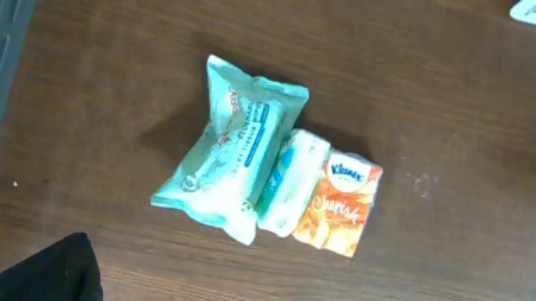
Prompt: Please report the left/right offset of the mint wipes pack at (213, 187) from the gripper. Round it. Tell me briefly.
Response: From here, 8 centimeters to the left.

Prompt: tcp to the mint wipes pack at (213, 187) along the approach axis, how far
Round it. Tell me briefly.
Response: About 19 centimeters, forward only.

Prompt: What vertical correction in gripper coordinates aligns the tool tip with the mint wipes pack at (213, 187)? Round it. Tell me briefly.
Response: It's 13 centimeters down in the gripper's frame.

